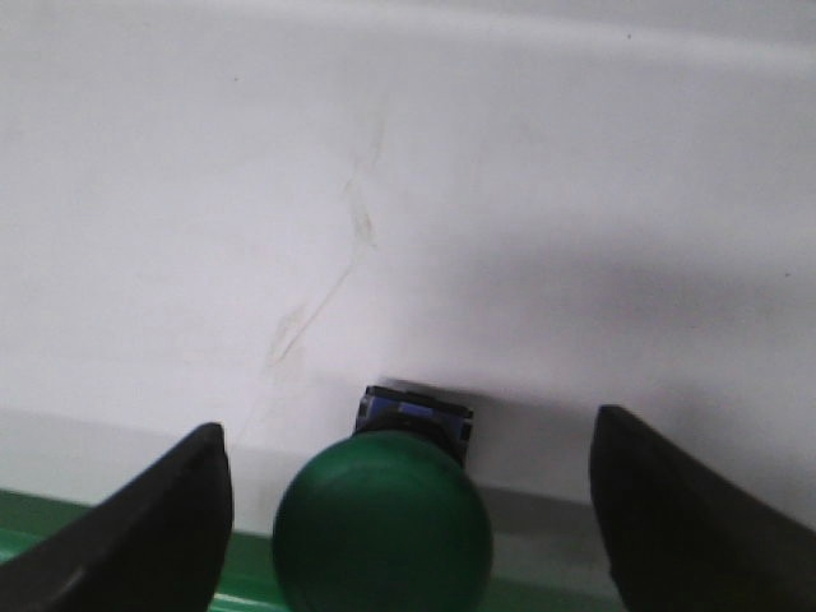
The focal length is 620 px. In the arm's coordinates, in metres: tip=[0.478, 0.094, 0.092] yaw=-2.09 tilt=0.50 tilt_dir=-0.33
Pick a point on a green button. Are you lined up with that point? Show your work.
Green button: at (384, 525)
Spot straight below the gripper: (416, 462)
Offset right in the image ≈ -0.003 m
Offset up in the image ≈ -0.006 m
Image right, in the arm's axes = (cos(yaw), sin(yaw)) = (cos(-2.09), sin(-2.09)) = (-0.496, -0.868)
Image up, in the arm's axes = (-sin(yaw), cos(yaw)) = (0.868, -0.496)
Move = offset right × image right + offset up × image up = -0.003 × (-0.496, -0.868) + (-0.006) × (0.868, -0.496) = (-0.004, 0.006) m
Goal = tip + move = (0.478, 0.094) + (-0.004, 0.006) = (0.474, 0.100) m
Length of the move = √((-0.004)² + 0.006²) = 0.007 m
Lined up (within 0.02 m)? 0.007 < 0.02, so yes
